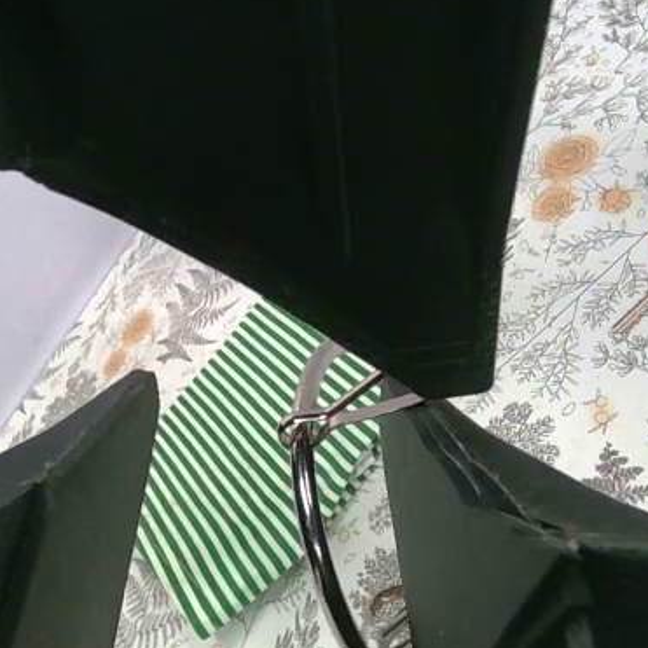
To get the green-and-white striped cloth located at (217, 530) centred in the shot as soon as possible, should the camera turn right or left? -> Left
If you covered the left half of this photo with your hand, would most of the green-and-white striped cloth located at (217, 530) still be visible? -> No
